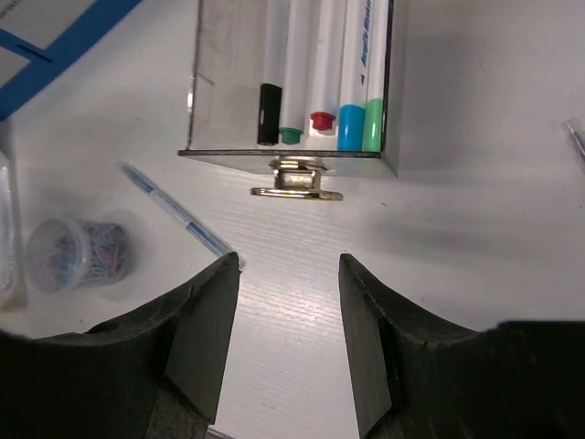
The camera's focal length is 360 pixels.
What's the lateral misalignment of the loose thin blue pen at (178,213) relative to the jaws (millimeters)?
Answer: It's 98 millimeters to the left.
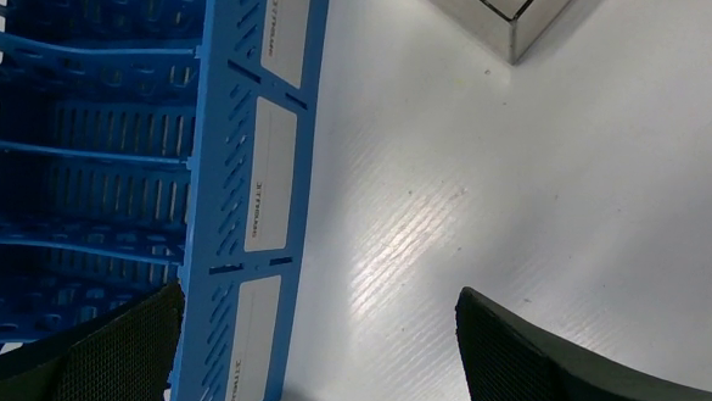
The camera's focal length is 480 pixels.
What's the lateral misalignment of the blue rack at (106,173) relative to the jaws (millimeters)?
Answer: It's 188 millimeters to the left.
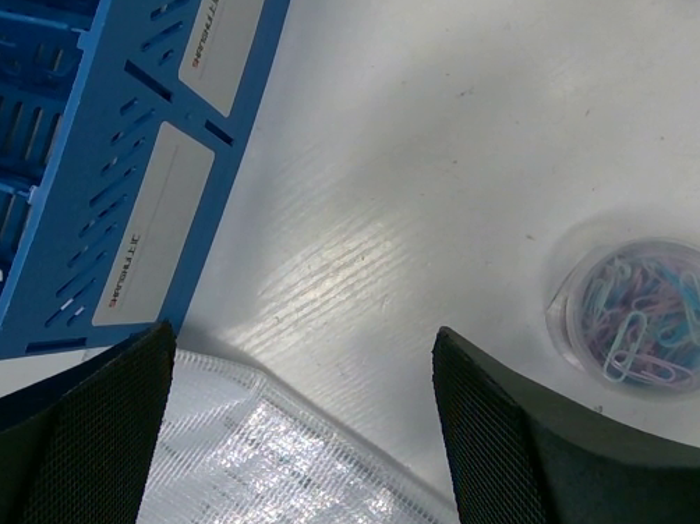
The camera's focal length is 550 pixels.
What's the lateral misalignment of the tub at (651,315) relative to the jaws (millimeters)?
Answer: It's 128 millimeters to the right.
